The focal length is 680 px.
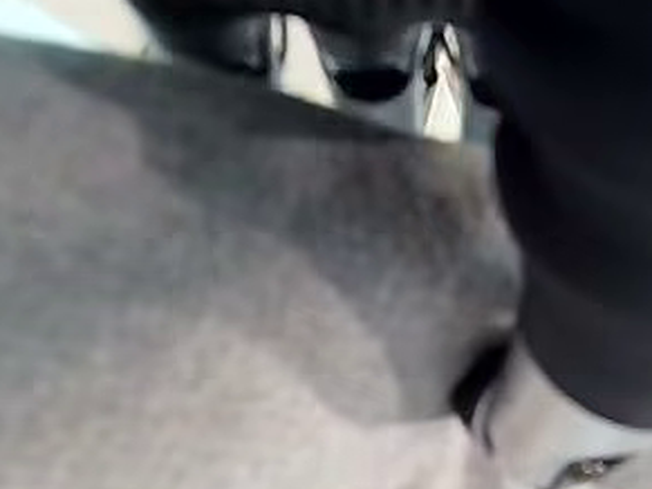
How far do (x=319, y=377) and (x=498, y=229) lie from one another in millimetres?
38

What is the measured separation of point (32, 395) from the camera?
8.9 cm

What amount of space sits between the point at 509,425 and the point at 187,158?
0.205 feet

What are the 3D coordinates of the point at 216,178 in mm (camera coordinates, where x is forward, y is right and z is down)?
(106, -15, -9)

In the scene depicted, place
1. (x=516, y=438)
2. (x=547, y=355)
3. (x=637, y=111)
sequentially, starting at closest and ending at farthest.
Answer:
(x=637, y=111) < (x=547, y=355) < (x=516, y=438)

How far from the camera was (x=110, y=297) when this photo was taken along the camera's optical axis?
0.319 feet

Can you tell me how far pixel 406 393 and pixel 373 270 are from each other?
21 millimetres

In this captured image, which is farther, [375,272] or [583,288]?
[375,272]

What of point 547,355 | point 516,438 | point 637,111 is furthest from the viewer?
point 516,438

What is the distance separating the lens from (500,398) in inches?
4.12

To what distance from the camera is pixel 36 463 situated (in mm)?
86

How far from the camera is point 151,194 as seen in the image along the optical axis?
0.338ft

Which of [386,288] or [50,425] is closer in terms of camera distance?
[50,425]

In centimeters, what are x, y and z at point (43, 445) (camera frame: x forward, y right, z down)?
(8.7, -3.3, 2.4)

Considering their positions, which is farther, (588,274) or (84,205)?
(84,205)

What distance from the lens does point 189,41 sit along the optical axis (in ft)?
0.343

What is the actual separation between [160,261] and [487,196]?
51 mm

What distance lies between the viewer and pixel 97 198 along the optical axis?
100mm

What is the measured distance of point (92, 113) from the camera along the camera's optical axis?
102 mm

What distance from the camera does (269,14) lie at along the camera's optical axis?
3.52 inches

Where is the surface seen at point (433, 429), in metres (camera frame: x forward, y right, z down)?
(0.109, 0.017, 0.031)

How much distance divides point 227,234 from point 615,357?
5.9 centimetres

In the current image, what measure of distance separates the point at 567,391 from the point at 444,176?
0.043 meters
